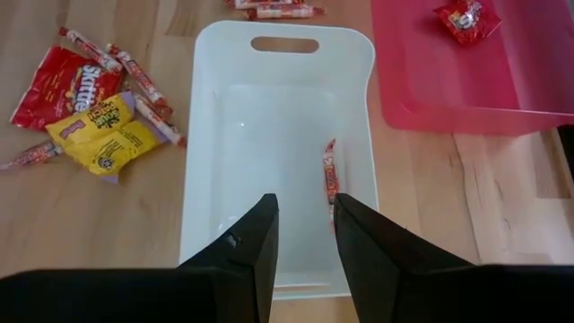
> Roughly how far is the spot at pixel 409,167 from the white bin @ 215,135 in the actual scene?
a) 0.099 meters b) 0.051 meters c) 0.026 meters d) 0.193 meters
d)
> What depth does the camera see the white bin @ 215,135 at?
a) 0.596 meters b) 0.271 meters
b)
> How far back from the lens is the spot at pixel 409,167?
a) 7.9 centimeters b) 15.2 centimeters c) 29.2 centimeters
c)
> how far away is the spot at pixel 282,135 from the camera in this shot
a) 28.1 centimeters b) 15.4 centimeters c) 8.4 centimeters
a)
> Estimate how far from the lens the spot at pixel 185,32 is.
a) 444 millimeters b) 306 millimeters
b)
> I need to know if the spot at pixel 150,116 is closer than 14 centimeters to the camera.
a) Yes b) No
b)
